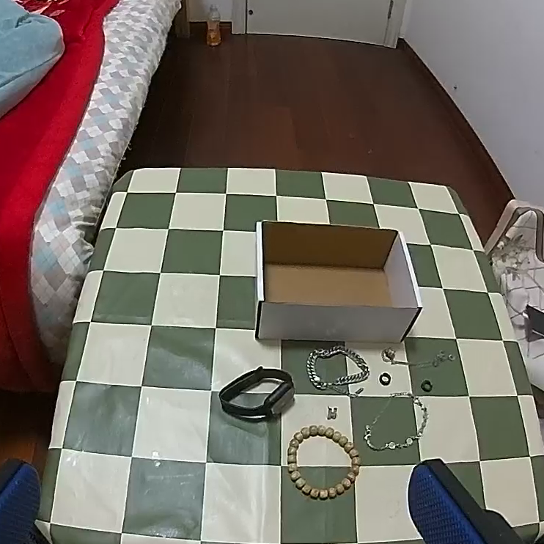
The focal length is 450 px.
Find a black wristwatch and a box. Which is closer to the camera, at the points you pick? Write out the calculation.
Black wristwatch: pixel (256, 377), depth ~ 46.3 cm
Box: pixel (325, 284), depth ~ 54.3 cm
Comparison: 46.3 < 54.3
Answer: black wristwatch
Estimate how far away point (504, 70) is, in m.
1.131
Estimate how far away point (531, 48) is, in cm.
94.7
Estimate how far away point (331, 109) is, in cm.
157.2
